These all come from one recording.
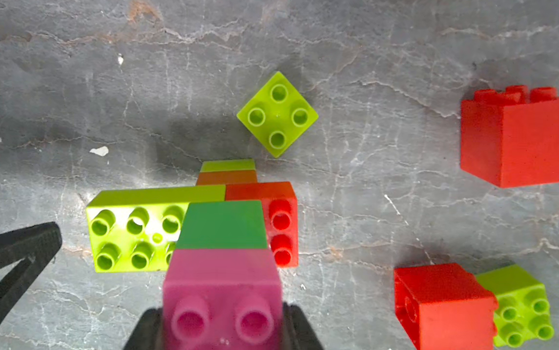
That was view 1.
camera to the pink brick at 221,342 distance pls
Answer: ~9.0 centimetres
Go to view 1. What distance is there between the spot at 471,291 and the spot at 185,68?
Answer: ~19.7 centimetres
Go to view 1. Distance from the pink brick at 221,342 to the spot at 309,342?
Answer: ~2.3 centimetres
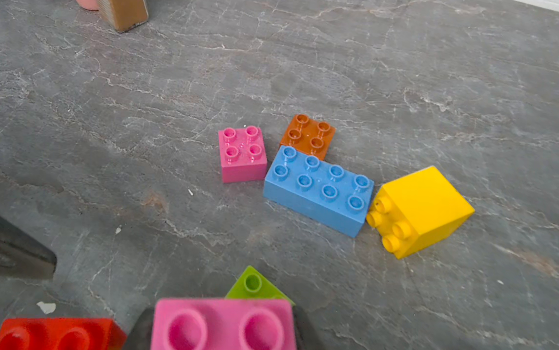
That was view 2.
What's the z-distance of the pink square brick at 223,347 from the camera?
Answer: ~7.2 centimetres
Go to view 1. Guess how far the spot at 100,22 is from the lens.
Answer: ~16.5 centimetres
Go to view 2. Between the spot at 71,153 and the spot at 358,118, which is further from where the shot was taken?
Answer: The spot at 358,118
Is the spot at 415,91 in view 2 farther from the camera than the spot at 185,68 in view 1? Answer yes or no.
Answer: Yes
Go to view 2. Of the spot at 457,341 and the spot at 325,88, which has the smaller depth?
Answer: The spot at 457,341
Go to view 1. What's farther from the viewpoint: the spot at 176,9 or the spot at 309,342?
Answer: The spot at 176,9
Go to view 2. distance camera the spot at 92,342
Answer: ~8.5 centimetres
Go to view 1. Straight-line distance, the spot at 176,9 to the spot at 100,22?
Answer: ~4.5 centimetres
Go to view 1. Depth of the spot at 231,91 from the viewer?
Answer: ~18.6 centimetres
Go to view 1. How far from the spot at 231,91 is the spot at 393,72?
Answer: ~9.2 centimetres
